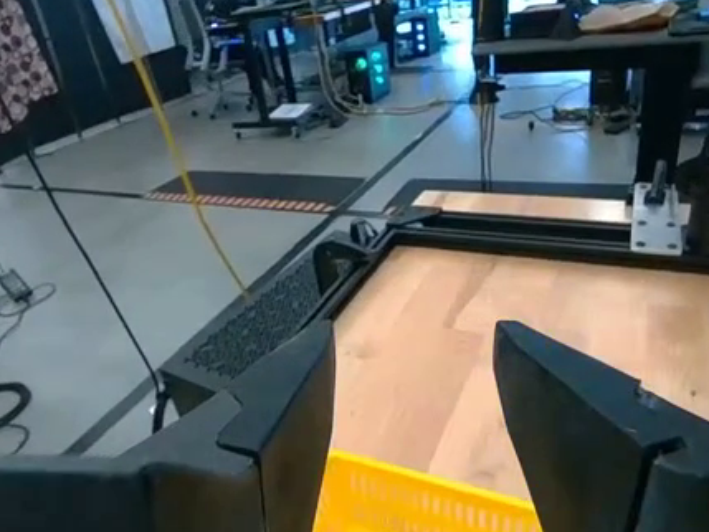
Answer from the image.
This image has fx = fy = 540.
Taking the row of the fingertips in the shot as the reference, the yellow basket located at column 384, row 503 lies below it.
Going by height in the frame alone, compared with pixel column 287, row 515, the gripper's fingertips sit higher.
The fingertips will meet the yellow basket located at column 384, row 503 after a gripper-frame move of 0.0 cm to the left, 20.3 cm down and 16.8 cm forward.
